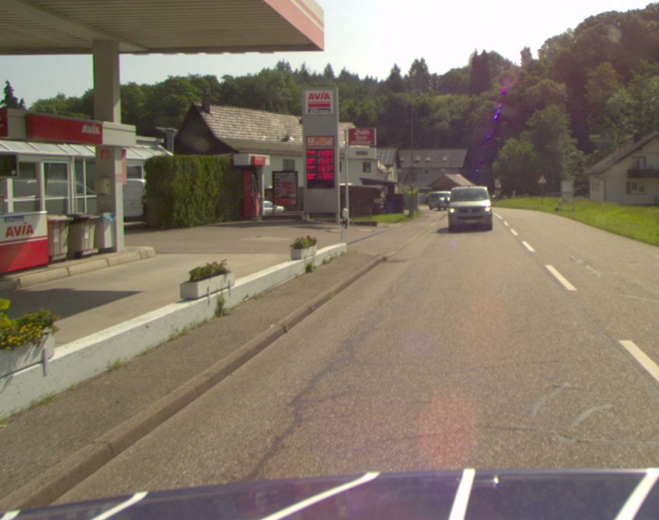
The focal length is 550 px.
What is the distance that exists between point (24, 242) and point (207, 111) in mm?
41255

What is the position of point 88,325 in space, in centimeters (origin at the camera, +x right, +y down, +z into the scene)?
(-283, 76, 802)

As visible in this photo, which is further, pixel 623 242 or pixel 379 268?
pixel 623 242

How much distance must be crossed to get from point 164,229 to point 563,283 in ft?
51.3

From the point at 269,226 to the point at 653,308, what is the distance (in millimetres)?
17417

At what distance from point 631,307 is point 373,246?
393 inches

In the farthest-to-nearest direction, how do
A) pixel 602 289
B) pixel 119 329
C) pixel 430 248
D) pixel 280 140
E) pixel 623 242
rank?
pixel 280 140
pixel 623 242
pixel 430 248
pixel 602 289
pixel 119 329

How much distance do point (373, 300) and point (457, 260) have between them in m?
5.06

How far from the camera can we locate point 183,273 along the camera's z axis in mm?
11697

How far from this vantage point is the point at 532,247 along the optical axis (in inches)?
703

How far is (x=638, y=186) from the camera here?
51.5m

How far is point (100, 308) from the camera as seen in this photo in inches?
351

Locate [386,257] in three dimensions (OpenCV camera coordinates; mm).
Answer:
(1636, -62, 14609)

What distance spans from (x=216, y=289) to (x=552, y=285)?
6.28 meters

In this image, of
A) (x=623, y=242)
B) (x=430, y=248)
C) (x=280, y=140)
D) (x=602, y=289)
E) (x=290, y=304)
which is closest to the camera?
(x=290, y=304)

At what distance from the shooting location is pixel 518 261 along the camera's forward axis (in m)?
14.3

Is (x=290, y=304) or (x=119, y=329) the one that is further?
(x=290, y=304)

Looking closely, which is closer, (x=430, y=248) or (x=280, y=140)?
(x=430, y=248)

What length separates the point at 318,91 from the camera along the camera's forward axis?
2552 centimetres

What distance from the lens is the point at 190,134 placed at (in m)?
50.6

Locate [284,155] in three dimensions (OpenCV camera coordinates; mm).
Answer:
(-3450, -9354, 50371)

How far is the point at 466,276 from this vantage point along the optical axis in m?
12.1

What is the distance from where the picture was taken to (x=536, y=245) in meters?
18.6
